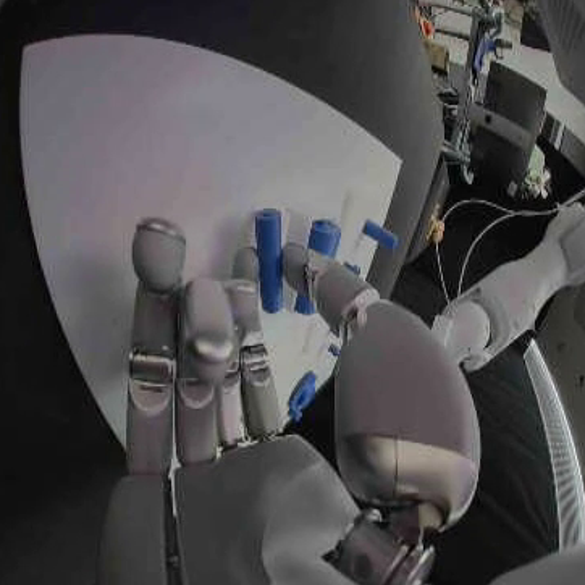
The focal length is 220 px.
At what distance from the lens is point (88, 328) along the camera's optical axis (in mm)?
78

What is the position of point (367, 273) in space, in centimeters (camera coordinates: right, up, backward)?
(13.8, 2.8, -38.8)

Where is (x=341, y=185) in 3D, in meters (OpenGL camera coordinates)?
(0.047, 0.082, -0.197)

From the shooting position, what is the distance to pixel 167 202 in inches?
3.60

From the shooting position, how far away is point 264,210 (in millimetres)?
131

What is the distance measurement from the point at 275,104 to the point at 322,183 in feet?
0.240

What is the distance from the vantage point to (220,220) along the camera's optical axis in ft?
0.391

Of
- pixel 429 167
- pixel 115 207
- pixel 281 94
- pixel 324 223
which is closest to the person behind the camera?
pixel 115 207

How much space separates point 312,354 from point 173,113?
0.963ft

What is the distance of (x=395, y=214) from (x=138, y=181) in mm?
405

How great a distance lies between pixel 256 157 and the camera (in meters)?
0.119

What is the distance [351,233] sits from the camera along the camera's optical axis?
0.249 m

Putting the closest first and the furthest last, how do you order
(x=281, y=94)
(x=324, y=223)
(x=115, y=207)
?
1. (x=115, y=207)
2. (x=281, y=94)
3. (x=324, y=223)

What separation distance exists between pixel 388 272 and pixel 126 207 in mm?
557

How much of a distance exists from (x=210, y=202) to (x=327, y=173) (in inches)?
4.17

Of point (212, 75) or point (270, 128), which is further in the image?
point (270, 128)

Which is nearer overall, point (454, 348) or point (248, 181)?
point (248, 181)

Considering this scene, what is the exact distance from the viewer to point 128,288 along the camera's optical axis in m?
0.090

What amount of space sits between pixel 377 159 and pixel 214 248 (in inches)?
8.37

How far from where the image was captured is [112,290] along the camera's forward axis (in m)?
0.084

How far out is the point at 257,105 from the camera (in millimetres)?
105

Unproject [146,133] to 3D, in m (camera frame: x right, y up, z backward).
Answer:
(-0.061, 0.056, -0.071)

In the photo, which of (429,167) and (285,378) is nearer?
(285,378)
